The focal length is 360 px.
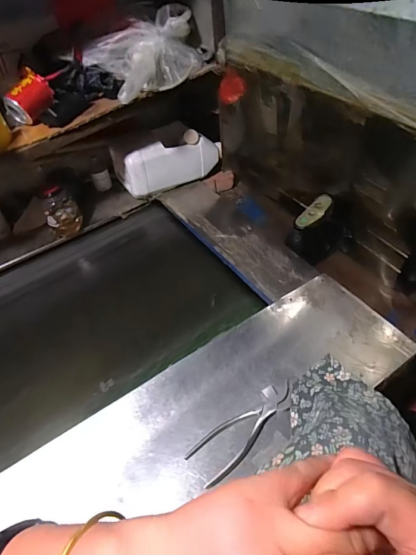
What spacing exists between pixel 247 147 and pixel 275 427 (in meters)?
0.78

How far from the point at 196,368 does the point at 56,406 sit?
0.28 m

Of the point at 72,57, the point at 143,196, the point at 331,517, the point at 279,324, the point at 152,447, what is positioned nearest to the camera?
the point at 331,517

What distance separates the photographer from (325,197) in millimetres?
822

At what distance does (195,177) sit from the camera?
3.337ft

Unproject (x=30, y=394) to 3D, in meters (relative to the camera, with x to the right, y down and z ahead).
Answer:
(-0.334, 0.220, 0.691)

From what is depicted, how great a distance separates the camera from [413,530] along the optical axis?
0.538 ft

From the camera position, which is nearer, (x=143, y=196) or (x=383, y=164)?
(x=383, y=164)

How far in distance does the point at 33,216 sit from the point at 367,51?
84.4 centimetres

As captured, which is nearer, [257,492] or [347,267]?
[257,492]

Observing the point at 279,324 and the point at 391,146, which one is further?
the point at 391,146

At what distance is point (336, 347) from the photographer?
0.63m

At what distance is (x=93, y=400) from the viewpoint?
645 mm

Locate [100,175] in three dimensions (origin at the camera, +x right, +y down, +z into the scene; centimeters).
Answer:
(-30.3, -28.7, 102.6)

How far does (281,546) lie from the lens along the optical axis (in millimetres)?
168

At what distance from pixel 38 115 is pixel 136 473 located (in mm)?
710

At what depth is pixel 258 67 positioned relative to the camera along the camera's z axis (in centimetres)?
76.4

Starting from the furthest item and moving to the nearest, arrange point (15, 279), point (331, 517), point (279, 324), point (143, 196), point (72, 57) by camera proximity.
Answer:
point (143, 196) → point (15, 279) → point (72, 57) → point (279, 324) → point (331, 517)

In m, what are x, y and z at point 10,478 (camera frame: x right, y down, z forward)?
(-0.288, 0.293, 0.535)

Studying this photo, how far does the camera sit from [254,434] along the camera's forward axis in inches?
21.68

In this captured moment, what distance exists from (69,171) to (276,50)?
0.61m

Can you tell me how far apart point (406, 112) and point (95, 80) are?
23.49 inches

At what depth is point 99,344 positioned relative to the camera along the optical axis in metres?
0.73
